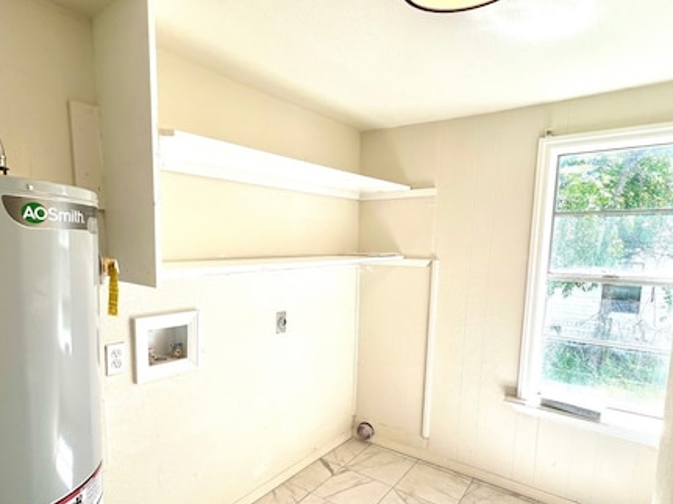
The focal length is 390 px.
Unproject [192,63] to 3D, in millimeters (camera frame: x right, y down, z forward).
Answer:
(-642, -811, 1760)

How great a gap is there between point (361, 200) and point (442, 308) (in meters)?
0.95

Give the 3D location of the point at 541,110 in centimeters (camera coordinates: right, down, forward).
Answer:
(110, -75, 233)

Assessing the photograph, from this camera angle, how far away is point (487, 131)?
2.46 m

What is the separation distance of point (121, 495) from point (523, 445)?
85.6 inches

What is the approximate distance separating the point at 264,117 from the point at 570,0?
1330 millimetres

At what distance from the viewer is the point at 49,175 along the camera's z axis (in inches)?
49.6

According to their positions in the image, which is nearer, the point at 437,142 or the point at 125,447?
the point at 125,447

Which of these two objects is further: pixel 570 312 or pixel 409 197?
pixel 409 197

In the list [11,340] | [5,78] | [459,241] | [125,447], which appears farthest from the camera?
[459,241]

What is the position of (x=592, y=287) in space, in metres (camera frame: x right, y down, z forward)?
(1.37, 0.22, 2.22)

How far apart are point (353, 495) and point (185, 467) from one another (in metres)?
1.05

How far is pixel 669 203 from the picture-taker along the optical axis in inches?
81.8

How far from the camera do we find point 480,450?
2.39 meters

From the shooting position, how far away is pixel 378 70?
189cm

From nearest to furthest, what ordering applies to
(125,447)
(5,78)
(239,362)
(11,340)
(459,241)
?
(11,340) < (5,78) < (125,447) < (239,362) < (459,241)

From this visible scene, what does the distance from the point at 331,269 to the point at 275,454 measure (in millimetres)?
1236

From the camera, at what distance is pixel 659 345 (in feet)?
6.74

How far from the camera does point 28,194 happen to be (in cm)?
62

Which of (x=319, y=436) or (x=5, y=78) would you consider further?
(x=319, y=436)

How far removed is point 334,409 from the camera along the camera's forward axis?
270 centimetres

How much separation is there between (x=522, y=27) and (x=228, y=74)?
1.21 metres

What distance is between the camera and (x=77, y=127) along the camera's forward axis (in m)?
1.33
